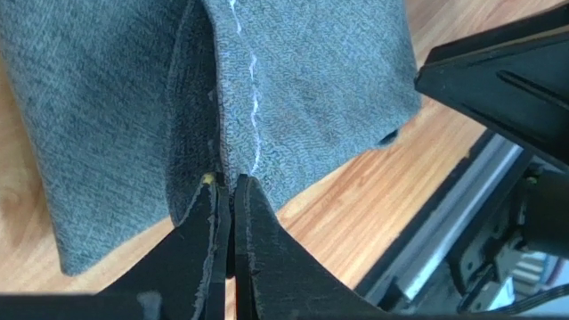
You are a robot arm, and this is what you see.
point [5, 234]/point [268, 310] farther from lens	point [5, 234]
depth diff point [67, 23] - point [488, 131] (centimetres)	-25.0
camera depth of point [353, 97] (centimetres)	27.1
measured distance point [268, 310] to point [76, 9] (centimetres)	14.4
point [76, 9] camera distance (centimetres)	18.0
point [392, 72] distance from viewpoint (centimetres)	29.0
